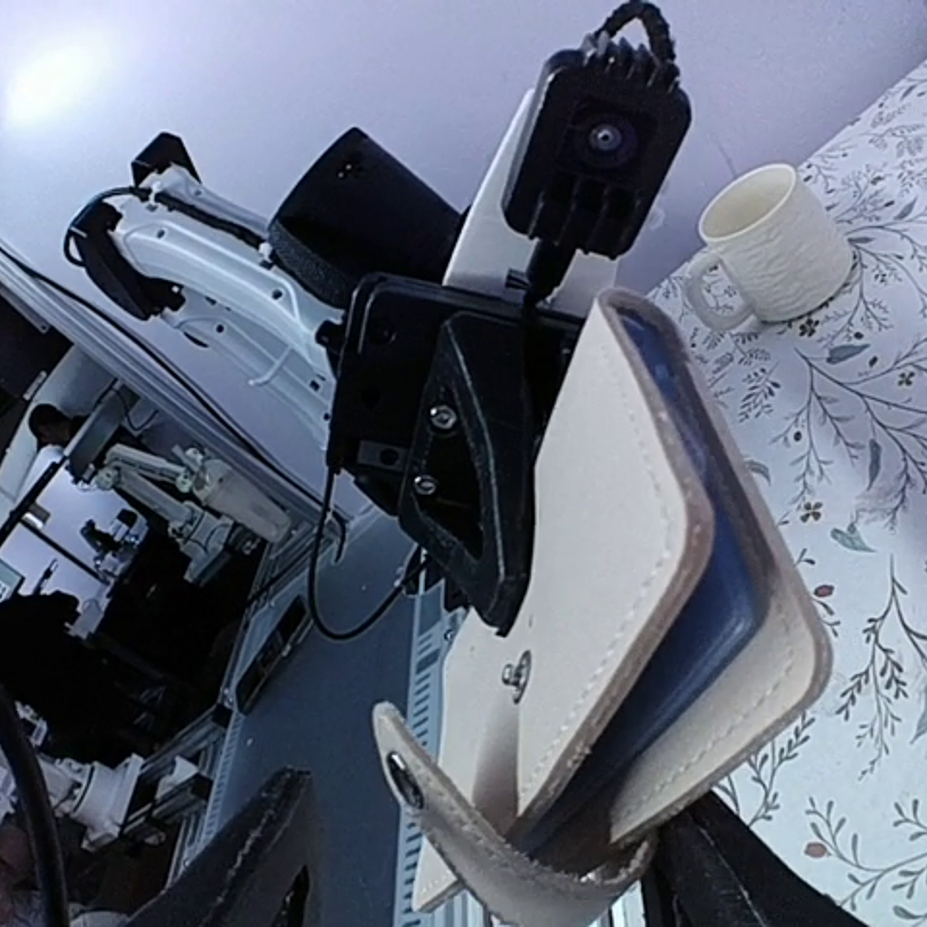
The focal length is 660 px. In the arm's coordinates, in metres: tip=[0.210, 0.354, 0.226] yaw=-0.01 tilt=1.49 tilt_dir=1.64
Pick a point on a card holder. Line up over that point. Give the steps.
Card holder: pixel (568, 661)
Spot straight below the gripper: (479, 796)
Error right in the picture ≈ 0.030 m
Error up in the picture ≈ 0.000 m
Picture right, in the arm's axes = (cos(yaw), sin(yaw)) = (cos(-0.01), sin(-0.01)) = (1.000, -0.010)
Picture up, in the arm's axes = (-sin(yaw), cos(yaw)) = (0.010, 1.000)
Move = error right · picture right + error up · picture up = 0.030 · (1.000, -0.010) + 0.000 · (0.010, 1.000) = (0.030, 0.000) m
Target = tip + move = (0.210, 0.354) + (0.030, 0.000) = (0.240, 0.354) m
Distance to move = √(0.030² + 0.000²) = 0.030 m
Lined up to begin with (within 0.02 m)? 0.030 ≥ 0.02, so no
